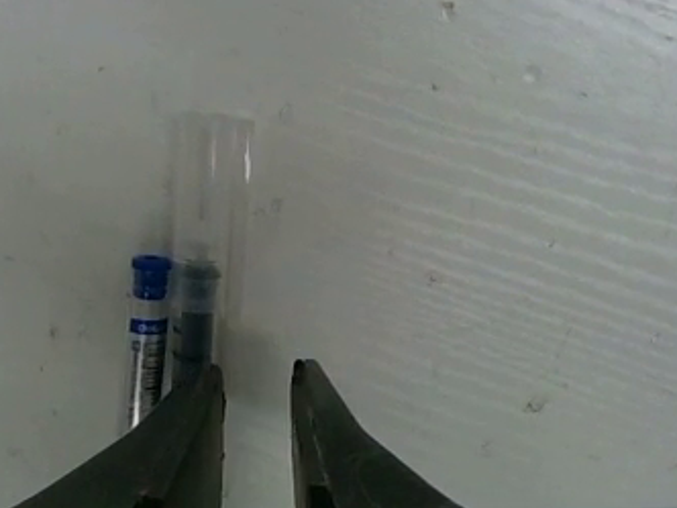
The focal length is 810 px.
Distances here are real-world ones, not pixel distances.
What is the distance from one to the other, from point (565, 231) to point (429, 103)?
0.037 meters

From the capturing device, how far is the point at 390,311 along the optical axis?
0.168 m

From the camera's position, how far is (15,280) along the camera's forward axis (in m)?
0.171

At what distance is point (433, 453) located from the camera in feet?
0.570

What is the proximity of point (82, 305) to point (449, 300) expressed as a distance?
7.8 centimetres

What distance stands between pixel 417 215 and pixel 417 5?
0.132 feet

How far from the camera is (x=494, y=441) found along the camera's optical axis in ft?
0.566

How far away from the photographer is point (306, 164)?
0.534 ft

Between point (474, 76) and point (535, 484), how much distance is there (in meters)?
0.086

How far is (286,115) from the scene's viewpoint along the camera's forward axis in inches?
6.34

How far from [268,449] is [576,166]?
3.44 inches

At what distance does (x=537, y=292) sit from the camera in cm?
16.5

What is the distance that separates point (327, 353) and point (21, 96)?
0.083 metres

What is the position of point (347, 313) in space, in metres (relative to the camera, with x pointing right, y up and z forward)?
(0.002, -0.012, 0.168)

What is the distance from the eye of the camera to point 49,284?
17.1cm

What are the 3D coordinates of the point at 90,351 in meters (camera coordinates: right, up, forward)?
(-0.054, -0.022, 0.174)

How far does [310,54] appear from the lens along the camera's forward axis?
15.8 cm

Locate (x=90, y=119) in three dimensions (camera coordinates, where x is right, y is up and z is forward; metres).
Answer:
(-0.051, 0.028, 0.163)
